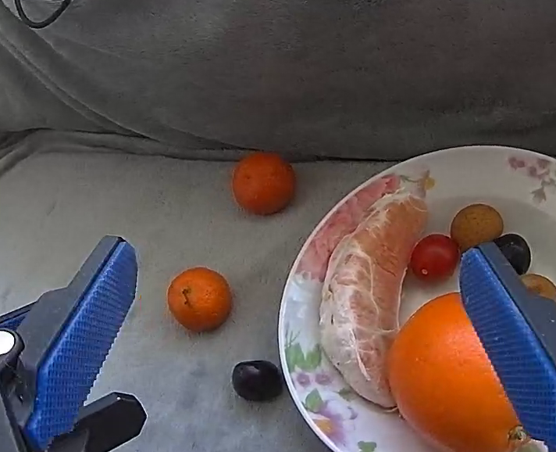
Question: how much further back is point (261, 261) compared to point (351, 253)
a. 7.2 centimeters b. 12.0 centimeters c. 4.3 centimeters
Answer: a. 7.2 centimeters

Question: Q: distance between point (515, 195) and point (261, 261)?
a. 8.2 centimeters b. 15.3 centimeters
Answer: b. 15.3 centimeters

Question: How far away from the viewer does point (8, 168) sit?
a. 73.3 centimeters b. 47.2 centimeters c. 176.4 centimeters d. 113.7 centimeters
Answer: b. 47.2 centimeters

Question: Point (515, 195) is how far from the camera?
a. 5.8 centimeters b. 23.5 centimeters c. 14.7 centimeters d. 9.3 centimeters
Answer: b. 23.5 centimeters

Question: is point (126, 414) more distant from the lens than point (230, 99)
a. No b. Yes
Answer: a. No

